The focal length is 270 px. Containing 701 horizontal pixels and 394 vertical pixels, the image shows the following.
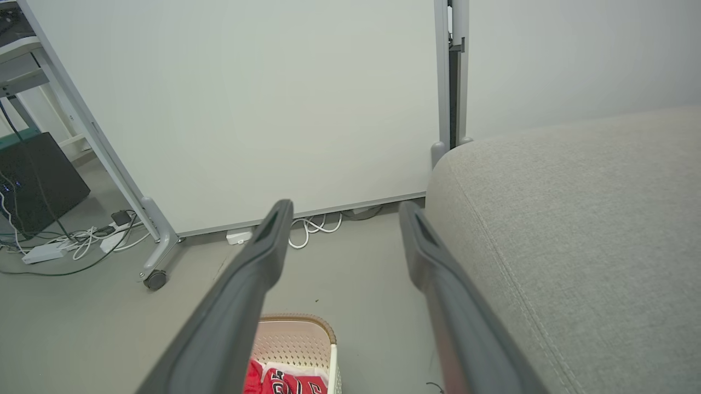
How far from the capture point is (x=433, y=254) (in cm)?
7.6

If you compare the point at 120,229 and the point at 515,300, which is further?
the point at 120,229

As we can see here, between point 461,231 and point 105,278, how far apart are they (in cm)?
120.2

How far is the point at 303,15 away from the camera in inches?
23.69

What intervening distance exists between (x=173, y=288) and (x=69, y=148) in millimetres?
2761

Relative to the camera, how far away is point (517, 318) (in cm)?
22.8

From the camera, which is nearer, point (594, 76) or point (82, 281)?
point (594, 76)

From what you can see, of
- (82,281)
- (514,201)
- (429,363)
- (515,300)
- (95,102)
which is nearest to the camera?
(515,300)

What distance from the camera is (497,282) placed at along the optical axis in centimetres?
26.4

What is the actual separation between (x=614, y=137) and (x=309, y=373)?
641 millimetres

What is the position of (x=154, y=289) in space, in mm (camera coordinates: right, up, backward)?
(-614, -298, -830)

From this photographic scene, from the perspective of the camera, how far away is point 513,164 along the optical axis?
373mm

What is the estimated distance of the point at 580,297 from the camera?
205 millimetres

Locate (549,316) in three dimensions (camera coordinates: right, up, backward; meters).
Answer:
(0.162, -0.097, -0.208)

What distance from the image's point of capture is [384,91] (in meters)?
0.689

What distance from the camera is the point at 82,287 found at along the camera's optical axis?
913 mm

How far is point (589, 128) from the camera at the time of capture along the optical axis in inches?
16.17

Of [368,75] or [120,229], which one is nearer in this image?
[368,75]

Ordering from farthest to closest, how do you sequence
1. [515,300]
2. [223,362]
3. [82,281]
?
[82,281], [515,300], [223,362]

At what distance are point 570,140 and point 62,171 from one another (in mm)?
2490

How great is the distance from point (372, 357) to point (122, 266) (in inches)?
39.03

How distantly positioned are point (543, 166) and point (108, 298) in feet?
3.982

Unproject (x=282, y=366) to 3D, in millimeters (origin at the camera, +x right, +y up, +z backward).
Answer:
(-131, -340, -524)
